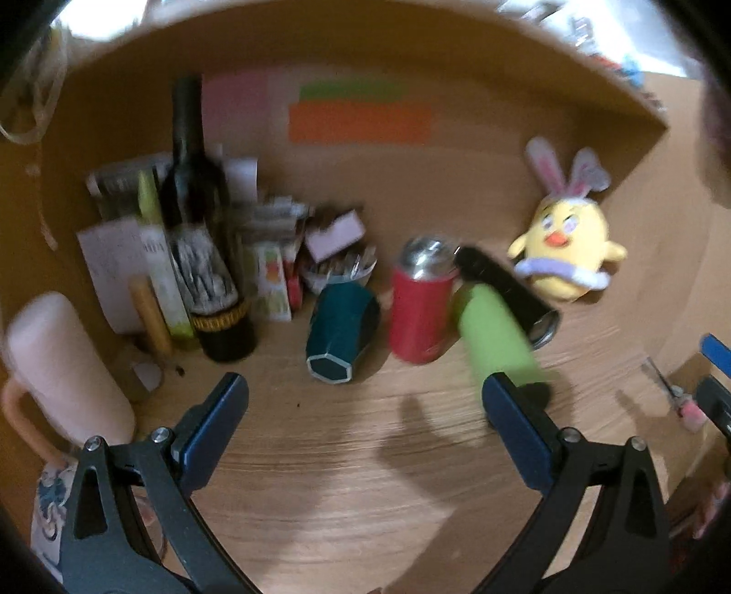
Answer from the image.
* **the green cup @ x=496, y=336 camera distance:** 246 millimeters
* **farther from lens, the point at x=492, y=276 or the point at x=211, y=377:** the point at x=492, y=276
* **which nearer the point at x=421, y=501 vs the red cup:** the point at x=421, y=501
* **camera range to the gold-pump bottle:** not in view
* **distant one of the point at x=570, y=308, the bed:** not visible
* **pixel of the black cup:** x=507, y=290
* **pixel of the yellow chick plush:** x=567, y=242
